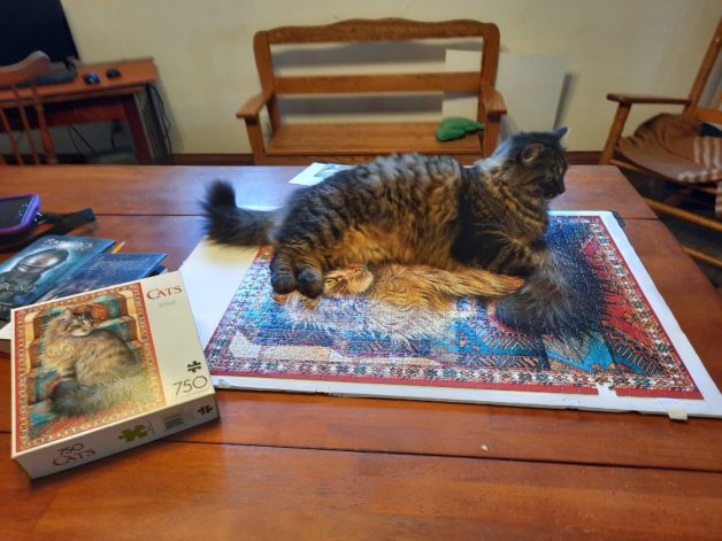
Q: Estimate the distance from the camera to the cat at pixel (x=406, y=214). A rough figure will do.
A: The cat at pixel (x=406, y=214) lies at roughly 0.94 m from the camera.
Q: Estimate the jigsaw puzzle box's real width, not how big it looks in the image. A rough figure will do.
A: The jigsaw puzzle box measures 0.19 m across.
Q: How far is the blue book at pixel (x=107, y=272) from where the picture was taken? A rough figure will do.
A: The camera's distance to the blue book at pixel (x=107, y=272) comes out to 0.86 m.
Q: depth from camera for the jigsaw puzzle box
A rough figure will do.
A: The distance between the lens and the jigsaw puzzle box is 0.70 m.
